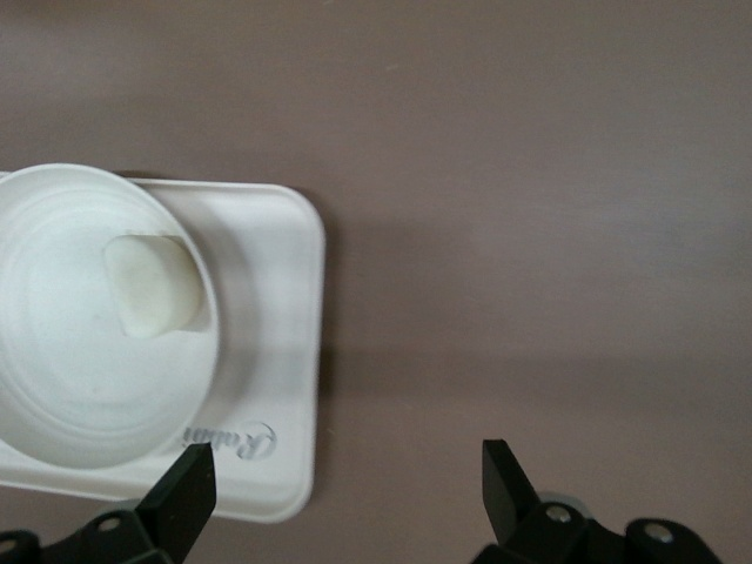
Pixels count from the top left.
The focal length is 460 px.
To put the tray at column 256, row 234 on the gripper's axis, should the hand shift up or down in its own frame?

Up.

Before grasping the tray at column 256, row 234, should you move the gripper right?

No.

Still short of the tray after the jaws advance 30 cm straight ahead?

No.

